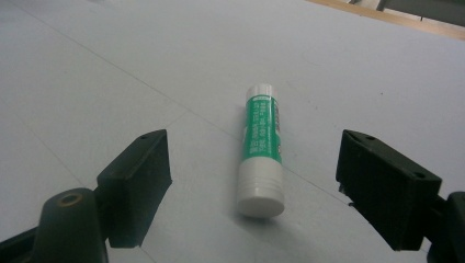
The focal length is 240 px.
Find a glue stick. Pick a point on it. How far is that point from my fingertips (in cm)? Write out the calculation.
Where the fingertips would meet: at (250, 149), depth ≈ 11.2 cm
Glue stick: at (260, 194), depth ≈ 12.4 cm
Ahead = object depth - fingertip depth = 12.4 - 11.2 = 1.2 cm
Right of the fingertips ≈ 0.6 cm
Down from the fingertips ≈ 2.4 cm
Distance = √(ahead² + right² + down²) = √(1.2² + 0.6² + 2.4²) = 2.7 cm
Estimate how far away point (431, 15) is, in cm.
145.1
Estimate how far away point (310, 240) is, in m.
0.13
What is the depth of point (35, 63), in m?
0.24
